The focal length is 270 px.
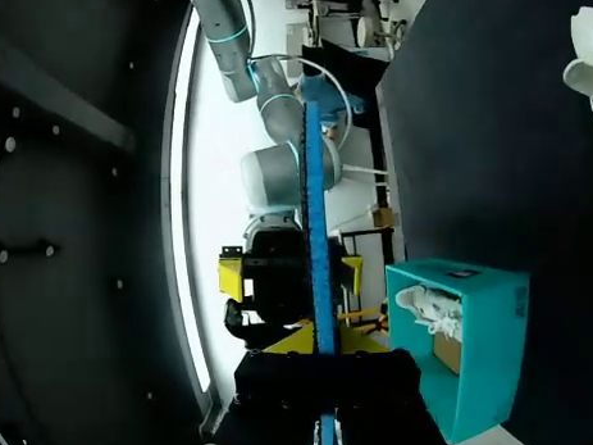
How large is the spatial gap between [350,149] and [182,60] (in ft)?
8.43

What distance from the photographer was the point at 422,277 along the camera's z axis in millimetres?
448

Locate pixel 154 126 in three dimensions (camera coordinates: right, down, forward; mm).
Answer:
(-1833, -1189, 2939)

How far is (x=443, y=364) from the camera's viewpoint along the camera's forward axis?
568 millimetres

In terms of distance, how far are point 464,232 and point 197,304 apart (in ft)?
11.10

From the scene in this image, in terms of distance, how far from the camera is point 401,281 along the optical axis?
65.3 cm

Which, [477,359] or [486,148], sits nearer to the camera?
[477,359]

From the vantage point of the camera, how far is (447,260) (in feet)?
1.85

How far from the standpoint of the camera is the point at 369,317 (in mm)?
3092

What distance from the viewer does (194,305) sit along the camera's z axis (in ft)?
10.59

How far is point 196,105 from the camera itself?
3.34 metres

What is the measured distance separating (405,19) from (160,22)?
353.1 cm

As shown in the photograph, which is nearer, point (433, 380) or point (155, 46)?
point (433, 380)

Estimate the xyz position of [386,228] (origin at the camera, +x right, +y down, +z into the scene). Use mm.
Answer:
(1070, 78, 3118)

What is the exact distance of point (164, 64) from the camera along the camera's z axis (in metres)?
2.96

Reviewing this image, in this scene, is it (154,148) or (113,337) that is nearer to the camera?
(113,337)

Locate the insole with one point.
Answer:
(315, 264)

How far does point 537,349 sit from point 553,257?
15.6 cm
